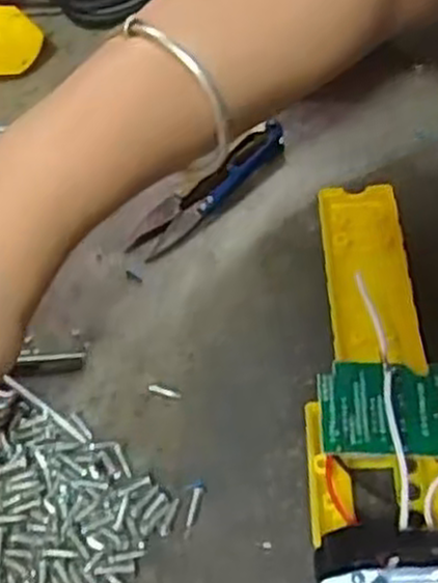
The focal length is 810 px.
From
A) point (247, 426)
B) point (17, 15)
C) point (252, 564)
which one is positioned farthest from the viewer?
point (17, 15)

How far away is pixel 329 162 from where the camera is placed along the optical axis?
413 mm

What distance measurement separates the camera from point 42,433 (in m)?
0.335

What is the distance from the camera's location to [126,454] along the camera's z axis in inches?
12.94

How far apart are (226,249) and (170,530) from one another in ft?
0.436

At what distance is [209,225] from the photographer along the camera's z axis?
0.395 m

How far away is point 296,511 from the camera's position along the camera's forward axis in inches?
12.31

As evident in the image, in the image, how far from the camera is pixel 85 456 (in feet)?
1.071

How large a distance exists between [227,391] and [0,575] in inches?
4.29

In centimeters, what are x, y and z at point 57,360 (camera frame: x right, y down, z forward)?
(-7.0, 2.9, 35.8)

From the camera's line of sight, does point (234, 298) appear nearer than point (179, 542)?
No

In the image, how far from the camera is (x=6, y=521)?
1.036ft

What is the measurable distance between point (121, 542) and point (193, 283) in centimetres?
12.0

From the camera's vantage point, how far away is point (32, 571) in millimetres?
305

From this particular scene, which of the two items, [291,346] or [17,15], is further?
[17,15]

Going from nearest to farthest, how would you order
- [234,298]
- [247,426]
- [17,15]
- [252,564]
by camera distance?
[252,564], [247,426], [234,298], [17,15]

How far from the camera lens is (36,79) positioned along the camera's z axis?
0.478 metres

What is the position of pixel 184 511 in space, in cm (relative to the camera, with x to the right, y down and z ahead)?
(-1.3, 8.1, 31.4)

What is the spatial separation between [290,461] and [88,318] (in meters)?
0.112

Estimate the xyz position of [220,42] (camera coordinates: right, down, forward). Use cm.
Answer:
(0.1, -9.5, 30.1)

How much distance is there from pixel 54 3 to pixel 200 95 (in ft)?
0.847

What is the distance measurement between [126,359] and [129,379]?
1.0 centimetres

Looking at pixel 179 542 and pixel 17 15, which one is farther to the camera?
pixel 17 15
